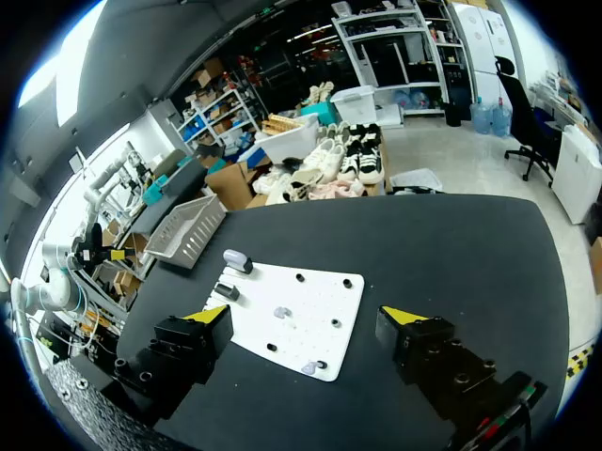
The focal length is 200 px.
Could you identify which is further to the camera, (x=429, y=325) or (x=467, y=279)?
(x=467, y=279)

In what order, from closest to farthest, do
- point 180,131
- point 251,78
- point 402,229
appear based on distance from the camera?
point 402,229 → point 251,78 → point 180,131

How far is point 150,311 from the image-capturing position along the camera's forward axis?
0.45 metres

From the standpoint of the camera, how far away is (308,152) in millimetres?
1201

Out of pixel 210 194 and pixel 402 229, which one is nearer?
pixel 402 229

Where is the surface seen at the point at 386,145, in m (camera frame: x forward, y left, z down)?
(2.003, -0.941, -1.059)

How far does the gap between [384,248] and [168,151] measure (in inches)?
206.36

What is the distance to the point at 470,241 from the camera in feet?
0.77

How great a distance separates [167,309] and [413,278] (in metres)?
0.58

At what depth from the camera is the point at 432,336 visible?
0.07m

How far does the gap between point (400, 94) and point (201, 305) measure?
321.6cm

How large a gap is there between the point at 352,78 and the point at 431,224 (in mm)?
3509

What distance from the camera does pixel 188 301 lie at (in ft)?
1.34

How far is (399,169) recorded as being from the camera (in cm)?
162.8

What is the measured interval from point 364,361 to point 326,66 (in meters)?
3.81

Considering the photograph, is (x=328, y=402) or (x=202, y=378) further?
(x=328, y=402)

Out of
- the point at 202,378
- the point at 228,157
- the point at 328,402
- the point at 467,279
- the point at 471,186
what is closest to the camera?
the point at 202,378

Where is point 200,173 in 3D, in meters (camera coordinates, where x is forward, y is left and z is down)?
(1.369, 0.830, -0.499)

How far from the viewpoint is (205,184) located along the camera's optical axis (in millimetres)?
1456

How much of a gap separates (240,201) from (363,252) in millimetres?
1542

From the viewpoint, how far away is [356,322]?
24.4cm

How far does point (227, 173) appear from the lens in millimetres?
1567

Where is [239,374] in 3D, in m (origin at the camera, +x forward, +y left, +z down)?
(0.247, 0.105, 0.221)
